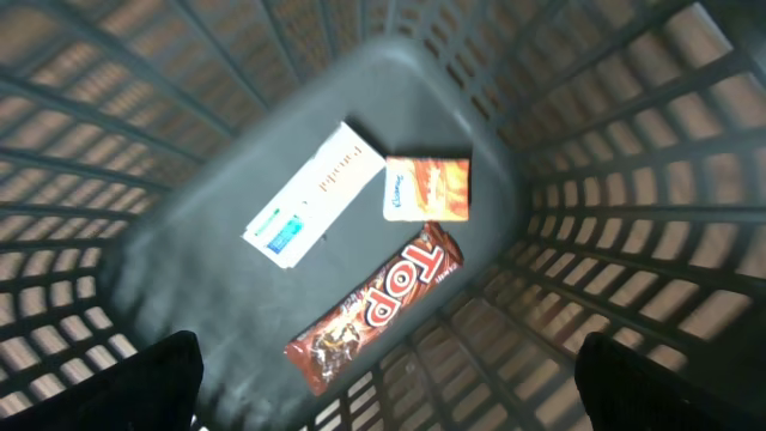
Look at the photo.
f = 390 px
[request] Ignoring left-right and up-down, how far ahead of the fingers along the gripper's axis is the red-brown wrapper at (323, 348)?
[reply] Around 18.2 cm.
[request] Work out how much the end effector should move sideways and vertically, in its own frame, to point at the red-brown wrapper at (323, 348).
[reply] 5.4 cm left; 18.1 cm down.
